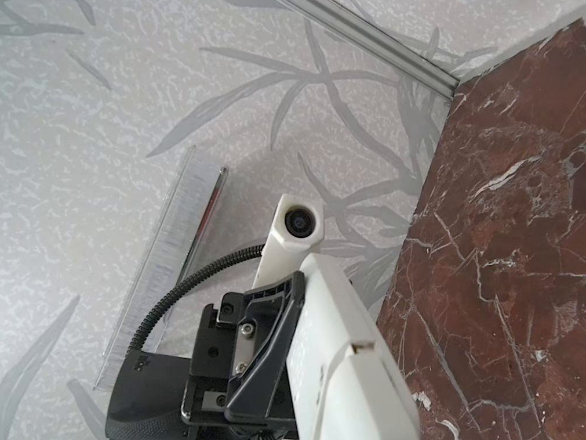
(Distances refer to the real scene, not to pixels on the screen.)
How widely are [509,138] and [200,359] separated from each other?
450mm

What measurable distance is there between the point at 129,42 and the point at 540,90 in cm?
61.2

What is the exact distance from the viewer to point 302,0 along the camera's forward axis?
0.713m

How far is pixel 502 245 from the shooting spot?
416mm

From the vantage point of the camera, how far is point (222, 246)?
71.9 centimetres

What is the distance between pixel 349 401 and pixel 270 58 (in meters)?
0.700

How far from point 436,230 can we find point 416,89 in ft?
1.011

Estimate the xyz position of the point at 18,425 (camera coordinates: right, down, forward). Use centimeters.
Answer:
(-41.8, 30.4, 68.3)

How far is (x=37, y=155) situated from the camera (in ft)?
2.242

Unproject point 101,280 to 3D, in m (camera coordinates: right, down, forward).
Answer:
(-0.297, 0.095, 0.696)

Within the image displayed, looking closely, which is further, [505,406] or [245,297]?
[505,406]

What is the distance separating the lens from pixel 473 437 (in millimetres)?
355

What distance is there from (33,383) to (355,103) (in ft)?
2.241

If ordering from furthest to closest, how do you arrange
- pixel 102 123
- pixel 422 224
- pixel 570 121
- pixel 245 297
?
pixel 102 123, pixel 422 224, pixel 570 121, pixel 245 297

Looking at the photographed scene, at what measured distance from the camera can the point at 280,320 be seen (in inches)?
7.09

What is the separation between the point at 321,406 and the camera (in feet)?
0.361

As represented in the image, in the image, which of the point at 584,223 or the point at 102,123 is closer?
the point at 584,223

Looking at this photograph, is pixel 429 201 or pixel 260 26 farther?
pixel 260 26

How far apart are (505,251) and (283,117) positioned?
1.489 ft

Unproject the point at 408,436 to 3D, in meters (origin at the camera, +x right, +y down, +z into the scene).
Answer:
(0.025, 0.045, 0.080)

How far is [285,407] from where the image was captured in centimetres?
20.9

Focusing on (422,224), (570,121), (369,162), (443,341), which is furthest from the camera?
(369,162)

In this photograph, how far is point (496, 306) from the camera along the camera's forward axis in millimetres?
391
